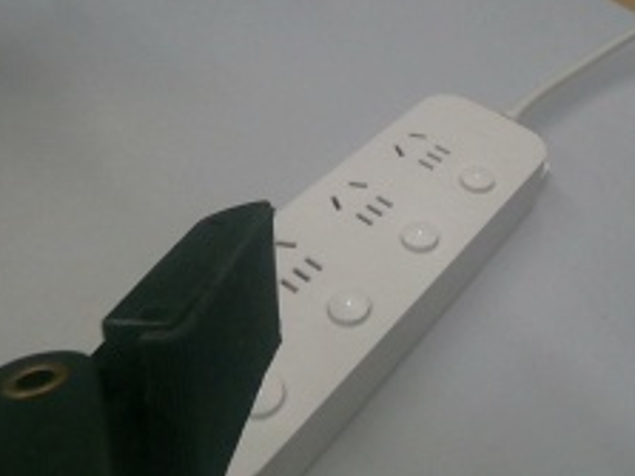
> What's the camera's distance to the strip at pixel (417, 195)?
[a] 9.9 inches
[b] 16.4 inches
[a] 9.9 inches
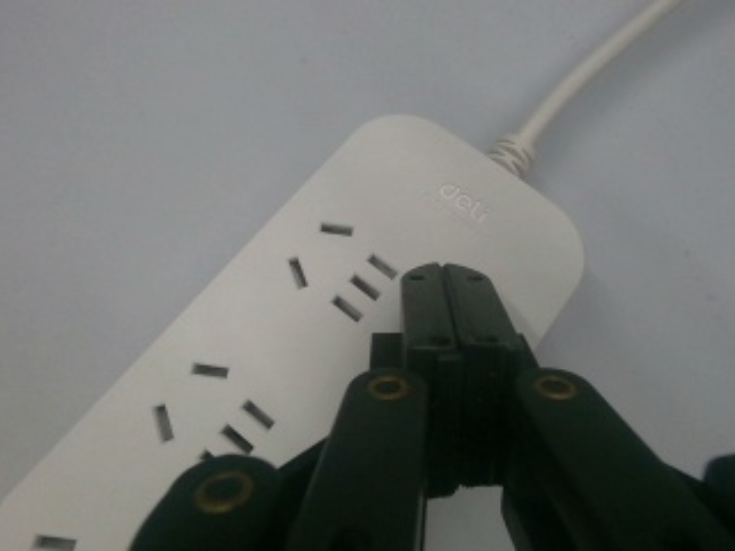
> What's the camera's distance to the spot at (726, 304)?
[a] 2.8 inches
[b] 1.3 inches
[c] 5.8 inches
[c] 5.8 inches
